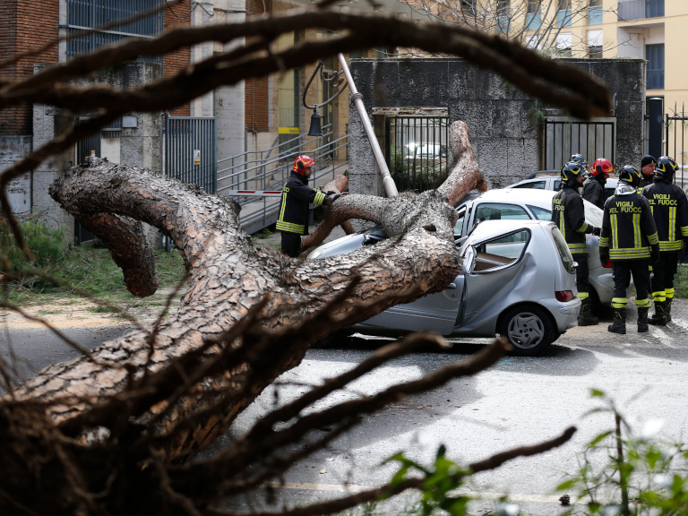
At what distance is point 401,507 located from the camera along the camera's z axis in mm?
3996

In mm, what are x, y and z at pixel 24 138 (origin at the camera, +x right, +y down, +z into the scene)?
(-6424, -2406, 15538)

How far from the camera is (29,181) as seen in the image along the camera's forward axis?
15.1m

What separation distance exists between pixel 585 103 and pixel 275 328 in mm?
2925

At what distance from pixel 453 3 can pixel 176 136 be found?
34.0 ft

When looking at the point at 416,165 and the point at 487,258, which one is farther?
the point at 416,165

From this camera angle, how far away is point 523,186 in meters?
14.1

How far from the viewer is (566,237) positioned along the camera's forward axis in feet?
31.6

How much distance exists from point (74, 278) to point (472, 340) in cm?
654

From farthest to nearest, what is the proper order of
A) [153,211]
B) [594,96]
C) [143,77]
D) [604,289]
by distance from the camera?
1. [143,77]
2. [604,289]
3. [153,211]
4. [594,96]

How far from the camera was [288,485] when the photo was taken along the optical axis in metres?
4.33

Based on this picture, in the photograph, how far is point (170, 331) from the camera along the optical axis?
3.47m

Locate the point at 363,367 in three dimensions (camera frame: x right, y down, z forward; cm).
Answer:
(5, 28, 195)

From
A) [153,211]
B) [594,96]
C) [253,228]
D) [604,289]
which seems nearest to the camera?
[594,96]

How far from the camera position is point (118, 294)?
11285mm

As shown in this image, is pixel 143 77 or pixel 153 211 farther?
pixel 143 77

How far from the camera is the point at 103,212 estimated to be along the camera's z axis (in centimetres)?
742

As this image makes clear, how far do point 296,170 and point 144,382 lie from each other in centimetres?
945

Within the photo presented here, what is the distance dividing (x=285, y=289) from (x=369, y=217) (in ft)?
15.9

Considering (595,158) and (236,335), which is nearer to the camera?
(236,335)

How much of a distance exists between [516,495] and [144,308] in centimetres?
706

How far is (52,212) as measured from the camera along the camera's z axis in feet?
49.2

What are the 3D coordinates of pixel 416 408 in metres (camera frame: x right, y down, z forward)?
(0.58, 1.20, 6.14)
